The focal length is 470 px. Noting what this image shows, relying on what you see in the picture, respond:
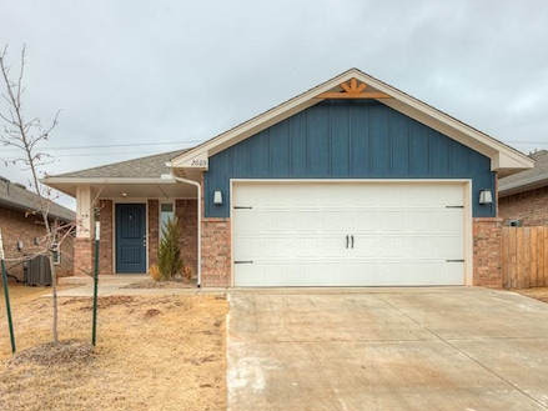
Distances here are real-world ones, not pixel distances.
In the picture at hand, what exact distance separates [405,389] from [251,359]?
5.40 feet

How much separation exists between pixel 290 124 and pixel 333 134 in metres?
0.93

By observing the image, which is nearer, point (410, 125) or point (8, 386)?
point (8, 386)

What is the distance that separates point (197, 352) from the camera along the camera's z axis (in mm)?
5216

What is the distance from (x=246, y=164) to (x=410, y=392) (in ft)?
20.6

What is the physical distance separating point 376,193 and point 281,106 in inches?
104

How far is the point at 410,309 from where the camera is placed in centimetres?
726

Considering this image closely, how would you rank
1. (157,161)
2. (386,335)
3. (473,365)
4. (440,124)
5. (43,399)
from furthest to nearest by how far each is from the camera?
(157,161) > (440,124) > (386,335) > (473,365) > (43,399)

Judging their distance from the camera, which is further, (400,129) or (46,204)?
(400,129)

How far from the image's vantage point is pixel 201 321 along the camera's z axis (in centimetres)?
650

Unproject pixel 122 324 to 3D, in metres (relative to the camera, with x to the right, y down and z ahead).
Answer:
(-2.07, 1.62, 6.38)

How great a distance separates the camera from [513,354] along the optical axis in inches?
203

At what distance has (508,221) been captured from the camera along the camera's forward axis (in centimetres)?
1577

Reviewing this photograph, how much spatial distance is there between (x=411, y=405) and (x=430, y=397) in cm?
26

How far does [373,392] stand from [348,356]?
0.98 meters

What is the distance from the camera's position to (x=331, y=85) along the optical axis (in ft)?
30.9

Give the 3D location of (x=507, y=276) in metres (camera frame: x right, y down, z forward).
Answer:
(4.91, 1.50, 9.74)

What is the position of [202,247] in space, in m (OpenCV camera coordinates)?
(-1.43, 0.85, 9.37)

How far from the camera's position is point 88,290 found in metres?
9.35

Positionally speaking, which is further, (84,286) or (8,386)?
(84,286)

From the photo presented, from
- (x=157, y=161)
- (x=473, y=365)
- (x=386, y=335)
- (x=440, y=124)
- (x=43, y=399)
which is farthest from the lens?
(x=157, y=161)

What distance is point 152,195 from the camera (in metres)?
13.9

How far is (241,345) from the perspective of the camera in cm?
550
